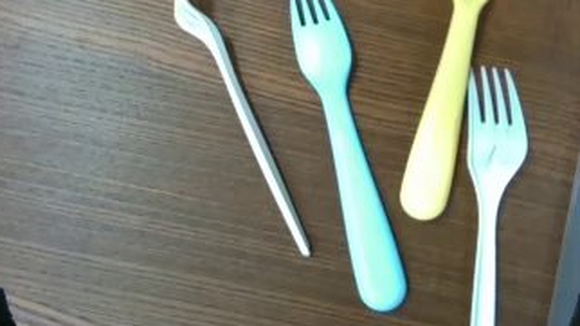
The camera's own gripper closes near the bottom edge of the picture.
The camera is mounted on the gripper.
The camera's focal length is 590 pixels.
<question>How far in the gripper's pointing direction does the thin white fork located at (x=498, y=132) lie beyond the fingertips? In cm, please.</question>
<answer>16.4</answer>
<question>How far is it from the fingertips to the blue fork located at (x=317, y=27)? In cm, please.</question>
<answer>19.5</answer>
<question>Compute the lateral displacement of the thin white fork located at (x=498, y=132) from the center of the fingertips. In cm, please.</question>
<answer>9.3 right</answer>
